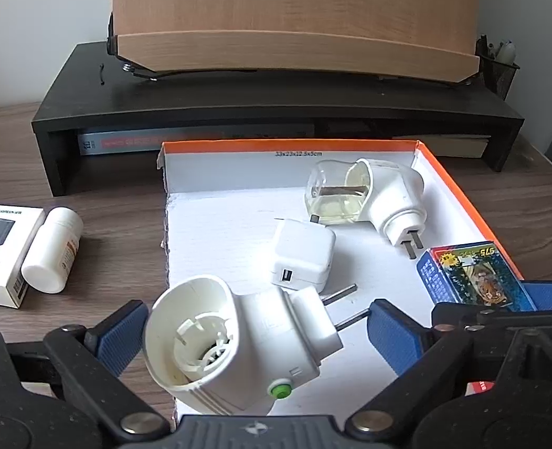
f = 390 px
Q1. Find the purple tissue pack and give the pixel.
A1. I can't answer that: there isn't a purple tissue pack in the photo.

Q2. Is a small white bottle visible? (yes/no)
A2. Yes

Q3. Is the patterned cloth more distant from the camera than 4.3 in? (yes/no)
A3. There isn't a patterned cloth in this view.

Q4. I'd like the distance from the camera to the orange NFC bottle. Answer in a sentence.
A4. There isn't an orange NFC bottle in this view.

